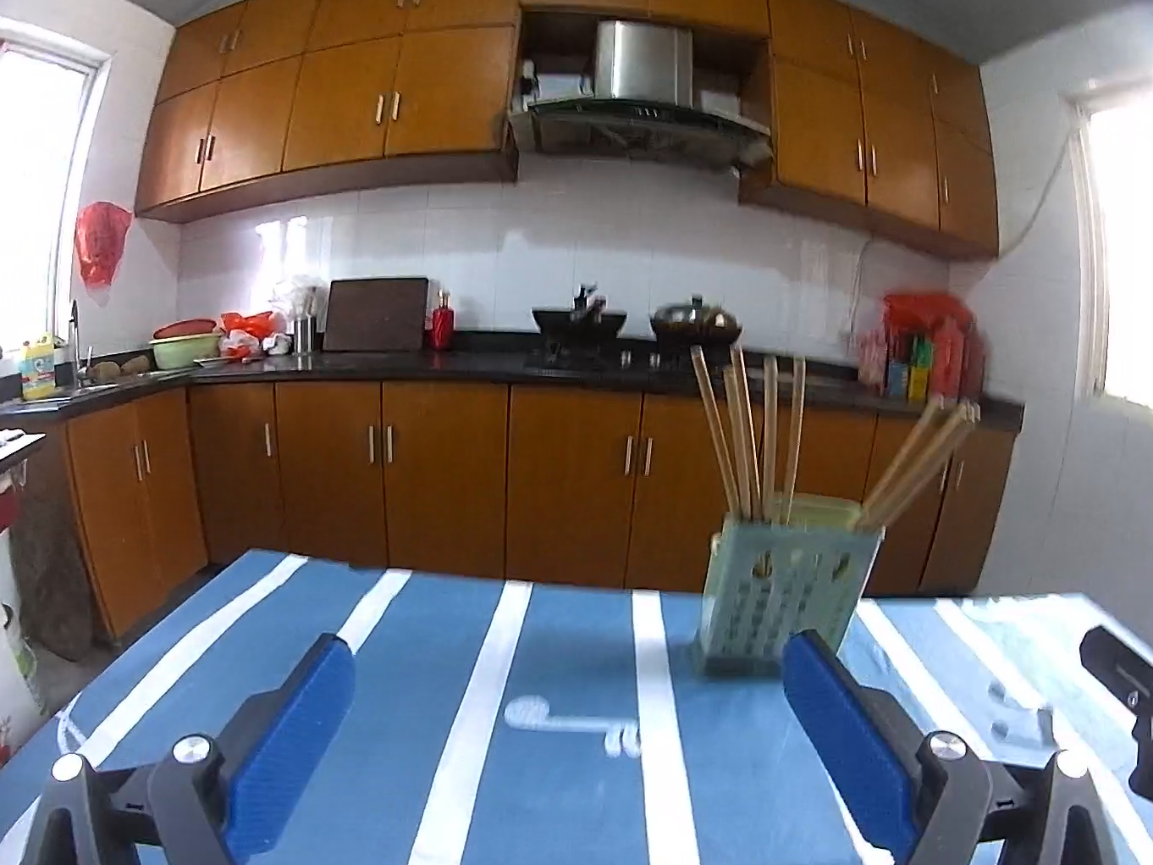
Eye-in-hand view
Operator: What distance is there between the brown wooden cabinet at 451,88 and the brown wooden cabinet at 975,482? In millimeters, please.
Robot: 2382 mm
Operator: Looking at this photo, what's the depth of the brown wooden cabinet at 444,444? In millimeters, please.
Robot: 1512 mm
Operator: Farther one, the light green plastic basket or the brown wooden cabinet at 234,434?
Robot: The brown wooden cabinet
